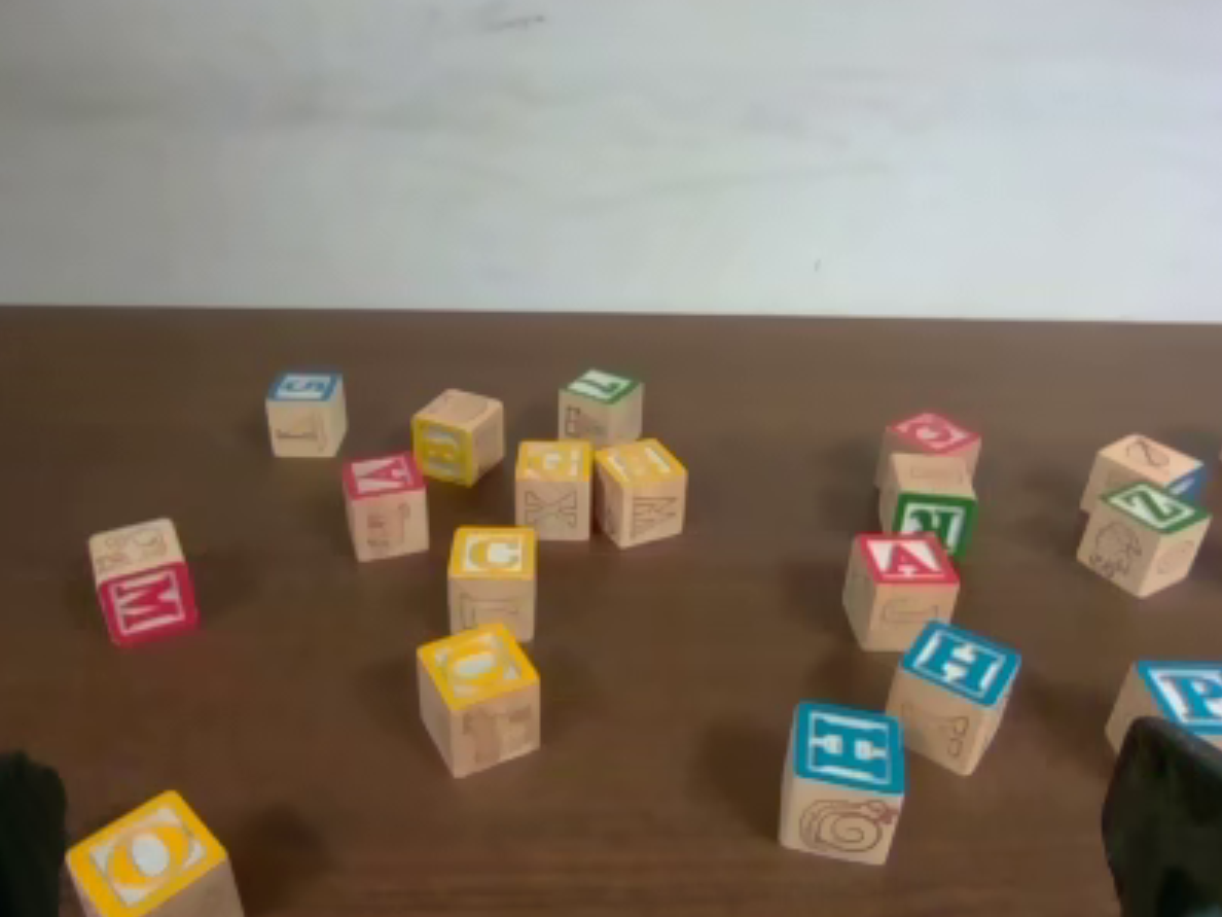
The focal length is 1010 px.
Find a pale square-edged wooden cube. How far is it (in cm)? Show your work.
Position in the image: (843, 788)
Opposite edges: (832, 855), (856, 712)
Apparent size = sqrt((856 - 832)^2 + (855 - 712)^2) = 145 px
Actual size ≈ 4.1 cm
Distance from the camera = focal length * actual size / apparent size = 1010 * 4.1 / 145 = 28.6 cm
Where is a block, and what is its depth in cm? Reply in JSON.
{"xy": [152, 862], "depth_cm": 24.8}
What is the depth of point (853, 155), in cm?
57.3
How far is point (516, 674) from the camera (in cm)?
30.7
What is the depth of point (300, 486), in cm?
45.1
